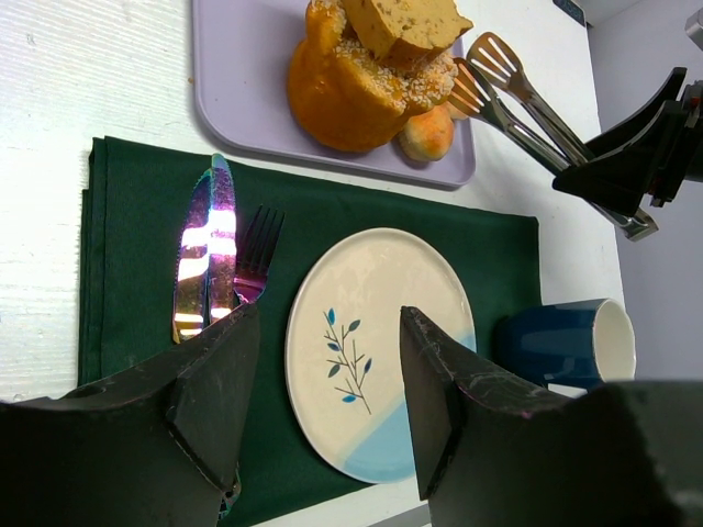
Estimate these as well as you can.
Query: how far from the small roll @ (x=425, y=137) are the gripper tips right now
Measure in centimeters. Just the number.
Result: 29.9
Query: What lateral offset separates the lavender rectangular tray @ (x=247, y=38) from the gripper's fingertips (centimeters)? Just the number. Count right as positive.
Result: -7.4
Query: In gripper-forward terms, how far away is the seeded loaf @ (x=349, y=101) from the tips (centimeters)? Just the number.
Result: 21.0
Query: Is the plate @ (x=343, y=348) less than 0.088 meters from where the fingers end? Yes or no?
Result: No
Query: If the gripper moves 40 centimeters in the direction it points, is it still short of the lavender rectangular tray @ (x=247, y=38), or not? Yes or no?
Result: No
